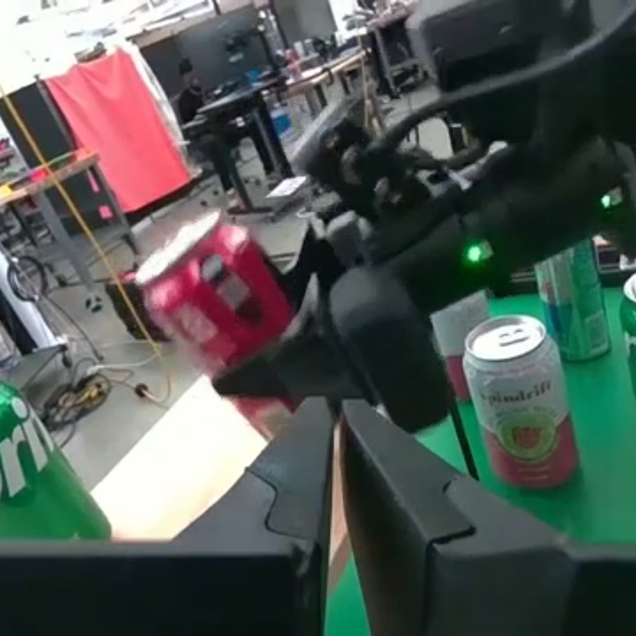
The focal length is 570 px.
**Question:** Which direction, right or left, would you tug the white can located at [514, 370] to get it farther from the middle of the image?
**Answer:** right

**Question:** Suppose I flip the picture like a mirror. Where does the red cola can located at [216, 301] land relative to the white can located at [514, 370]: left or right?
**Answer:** right

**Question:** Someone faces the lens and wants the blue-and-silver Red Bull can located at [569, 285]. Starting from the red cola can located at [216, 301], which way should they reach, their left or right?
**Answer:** left

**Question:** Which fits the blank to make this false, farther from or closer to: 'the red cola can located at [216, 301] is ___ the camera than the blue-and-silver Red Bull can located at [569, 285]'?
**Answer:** farther from

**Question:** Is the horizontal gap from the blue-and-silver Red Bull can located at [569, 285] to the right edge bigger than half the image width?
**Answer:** no

